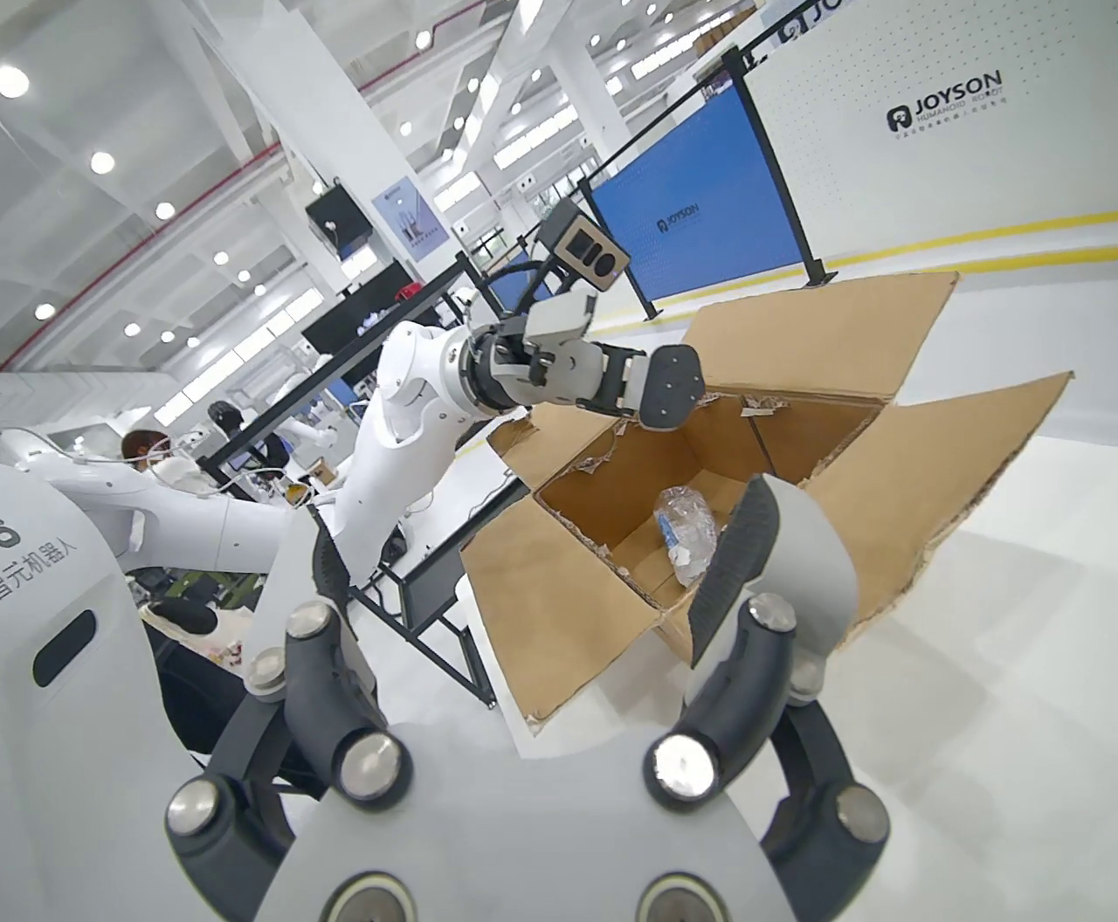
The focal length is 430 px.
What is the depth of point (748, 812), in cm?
31.3
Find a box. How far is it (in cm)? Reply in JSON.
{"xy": [603, 604], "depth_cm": 32.6}
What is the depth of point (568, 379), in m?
0.292
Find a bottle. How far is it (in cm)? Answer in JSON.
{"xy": [686, 534], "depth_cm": 51.3}
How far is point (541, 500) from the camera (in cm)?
56.4
